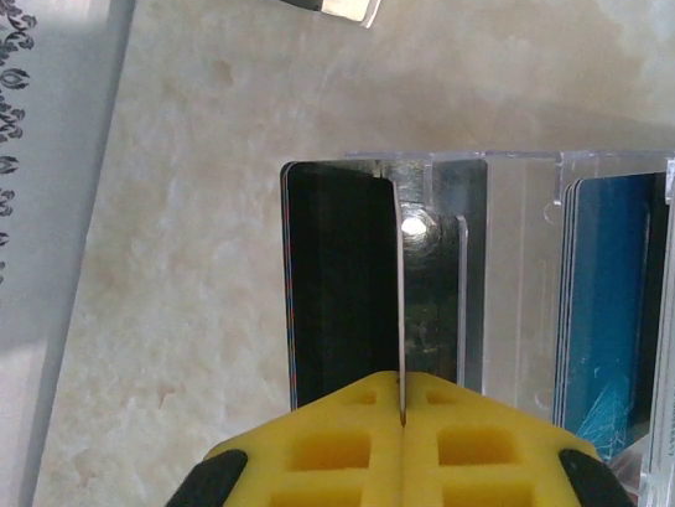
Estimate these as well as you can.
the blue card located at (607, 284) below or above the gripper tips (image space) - above
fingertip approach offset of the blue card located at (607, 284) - 3.9 cm
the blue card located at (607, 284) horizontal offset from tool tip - 5.5 cm right
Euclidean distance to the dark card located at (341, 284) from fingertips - 3.3 cm
